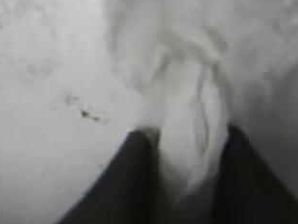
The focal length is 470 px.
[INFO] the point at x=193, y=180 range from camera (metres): 0.101
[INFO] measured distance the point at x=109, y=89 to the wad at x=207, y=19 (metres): 0.027
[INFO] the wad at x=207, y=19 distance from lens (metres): 0.100
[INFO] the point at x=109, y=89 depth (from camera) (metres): 0.108
